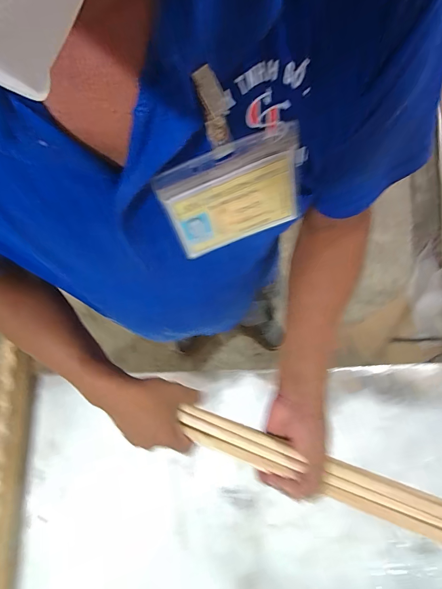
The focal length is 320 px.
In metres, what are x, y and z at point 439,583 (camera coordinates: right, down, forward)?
(0.369, 0.489, 0.543)

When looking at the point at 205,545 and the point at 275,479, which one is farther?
the point at 205,545

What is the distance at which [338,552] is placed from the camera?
1.876ft

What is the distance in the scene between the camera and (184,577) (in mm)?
570

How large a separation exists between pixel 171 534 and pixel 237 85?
70.8 centimetres

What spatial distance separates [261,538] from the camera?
1.937ft

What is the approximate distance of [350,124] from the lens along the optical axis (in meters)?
0.230

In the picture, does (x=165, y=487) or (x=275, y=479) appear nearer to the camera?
(x=275, y=479)

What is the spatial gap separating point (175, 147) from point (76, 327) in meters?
0.312

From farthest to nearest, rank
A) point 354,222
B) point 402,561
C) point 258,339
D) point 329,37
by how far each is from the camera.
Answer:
point 258,339, point 402,561, point 354,222, point 329,37

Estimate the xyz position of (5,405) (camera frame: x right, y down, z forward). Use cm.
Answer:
(-39.8, 20.5, 59.3)

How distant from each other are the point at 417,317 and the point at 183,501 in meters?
1.273

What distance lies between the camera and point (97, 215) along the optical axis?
0.718 ft

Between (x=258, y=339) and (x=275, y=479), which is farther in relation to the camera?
(x=258, y=339)

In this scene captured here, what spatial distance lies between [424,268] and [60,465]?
1530 millimetres

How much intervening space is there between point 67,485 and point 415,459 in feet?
2.127

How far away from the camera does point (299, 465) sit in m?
0.388

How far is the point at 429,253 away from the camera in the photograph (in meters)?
1.424

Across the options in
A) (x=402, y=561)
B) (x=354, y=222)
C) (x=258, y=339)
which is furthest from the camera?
(x=258, y=339)

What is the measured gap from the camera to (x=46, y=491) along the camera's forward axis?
60.8 cm

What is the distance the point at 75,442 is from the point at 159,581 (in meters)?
0.289

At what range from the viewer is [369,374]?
0.654m

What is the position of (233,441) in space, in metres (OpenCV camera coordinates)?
(0.016, 0.196, 0.427)
